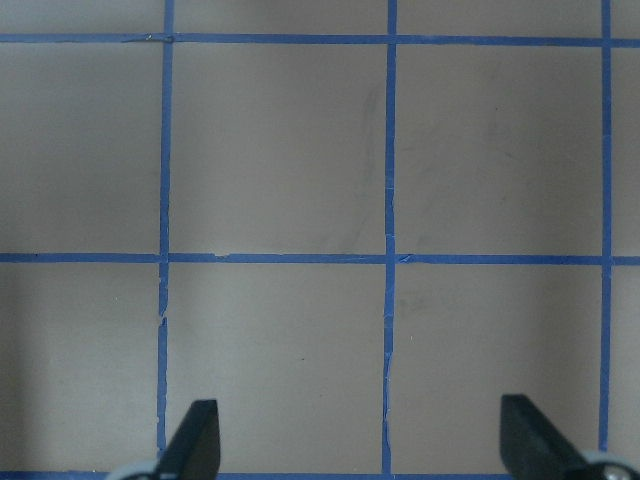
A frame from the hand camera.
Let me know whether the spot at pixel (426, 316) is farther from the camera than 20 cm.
yes

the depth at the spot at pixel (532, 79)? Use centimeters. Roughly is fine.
approximately 50 cm

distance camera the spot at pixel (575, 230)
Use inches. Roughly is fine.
approximately 20 in

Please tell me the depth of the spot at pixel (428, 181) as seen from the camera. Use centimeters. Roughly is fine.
approximately 50 cm

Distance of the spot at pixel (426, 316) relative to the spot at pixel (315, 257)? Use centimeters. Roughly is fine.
approximately 14 cm

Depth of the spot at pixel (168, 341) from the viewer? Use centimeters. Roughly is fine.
approximately 50 cm

